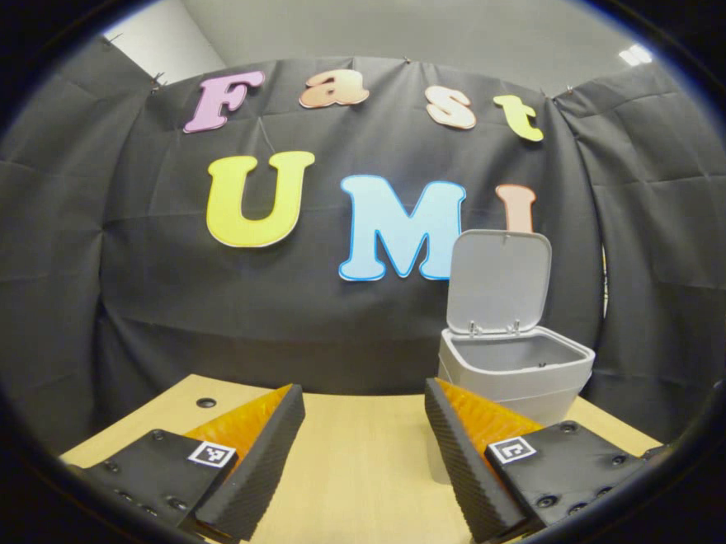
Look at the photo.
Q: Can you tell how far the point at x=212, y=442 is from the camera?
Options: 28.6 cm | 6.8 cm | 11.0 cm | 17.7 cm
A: 6.8 cm
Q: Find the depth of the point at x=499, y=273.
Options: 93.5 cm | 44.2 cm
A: 44.2 cm
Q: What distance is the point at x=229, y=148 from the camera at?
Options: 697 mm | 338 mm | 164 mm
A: 697 mm
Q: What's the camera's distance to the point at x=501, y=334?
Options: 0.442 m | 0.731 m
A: 0.442 m
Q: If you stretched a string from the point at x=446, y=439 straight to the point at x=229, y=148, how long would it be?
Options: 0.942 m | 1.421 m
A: 0.942 m
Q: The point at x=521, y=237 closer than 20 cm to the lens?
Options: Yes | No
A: No
